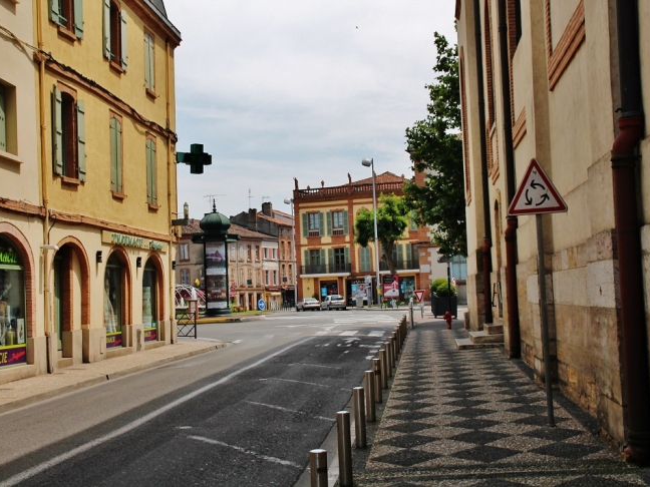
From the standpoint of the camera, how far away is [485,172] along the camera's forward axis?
22540 mm

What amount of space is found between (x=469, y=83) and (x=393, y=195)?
158 ft

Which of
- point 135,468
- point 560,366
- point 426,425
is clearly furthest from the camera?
point 560,366

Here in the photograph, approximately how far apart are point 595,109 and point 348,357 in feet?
40.5

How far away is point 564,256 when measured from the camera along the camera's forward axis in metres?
9.99

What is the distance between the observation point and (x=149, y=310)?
2559cm

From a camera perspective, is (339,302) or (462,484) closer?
(462,484)

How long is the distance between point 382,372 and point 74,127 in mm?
11005

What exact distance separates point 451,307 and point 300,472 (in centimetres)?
3006

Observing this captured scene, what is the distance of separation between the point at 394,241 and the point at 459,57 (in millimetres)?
45552

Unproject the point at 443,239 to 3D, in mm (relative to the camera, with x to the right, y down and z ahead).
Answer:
(4651, -137, 32484)

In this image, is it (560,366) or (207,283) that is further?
(207,283)

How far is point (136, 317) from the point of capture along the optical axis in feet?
77.2

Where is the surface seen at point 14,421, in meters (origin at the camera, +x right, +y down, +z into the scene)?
(-4.24, 2.43, 11.25)

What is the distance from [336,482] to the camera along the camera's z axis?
6.67 meters

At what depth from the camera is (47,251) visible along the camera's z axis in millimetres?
17736

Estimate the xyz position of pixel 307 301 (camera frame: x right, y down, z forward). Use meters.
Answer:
(-1.46, 4.80, 68.86)

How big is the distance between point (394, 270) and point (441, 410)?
59555 mm

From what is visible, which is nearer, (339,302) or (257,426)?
(257,426)

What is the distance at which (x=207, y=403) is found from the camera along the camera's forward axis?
11826 mm

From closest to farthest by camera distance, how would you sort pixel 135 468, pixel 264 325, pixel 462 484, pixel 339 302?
1. pixel 462 484
2. pixel 135 468
3. pixel 264 325
4. pixel 339 302

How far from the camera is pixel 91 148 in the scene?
20.5m

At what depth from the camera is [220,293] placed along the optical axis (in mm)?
48097
